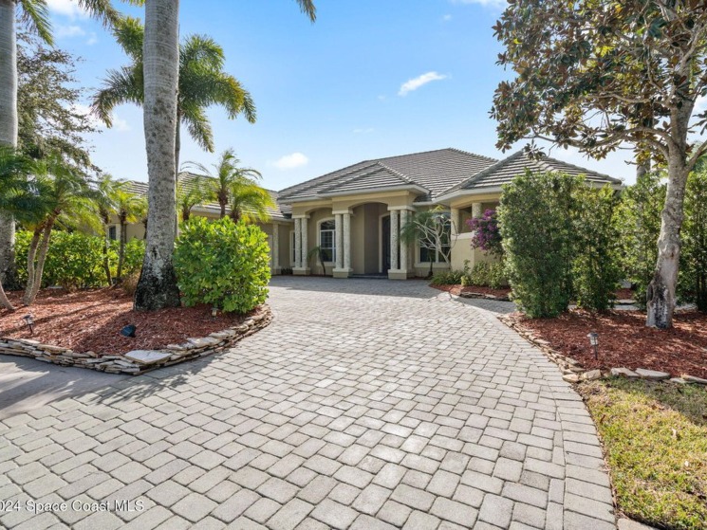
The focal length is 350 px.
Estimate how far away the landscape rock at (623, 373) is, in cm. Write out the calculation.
Edges: (610, 372), (641, 375)
Real size: about 38.7 cm
Size in the image = sqrt((641 - 610)^2 + (375 - 372)^2) = 31 px
Depth = focal length * real size / size in the image = 350 * 38.7 / 31 = 436.9 cm
